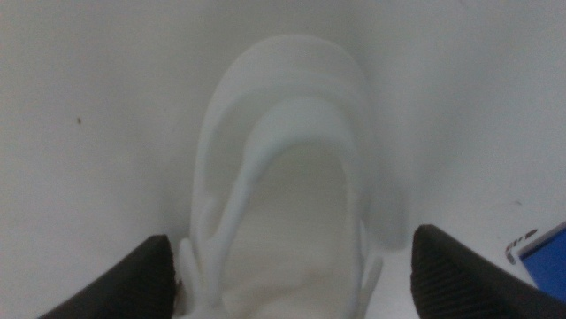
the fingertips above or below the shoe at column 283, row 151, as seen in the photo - below
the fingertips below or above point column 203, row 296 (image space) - above
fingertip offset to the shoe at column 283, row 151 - left by 0.5 centimeters, up by 3.2 centimeters, forward by 0.4 centimeters
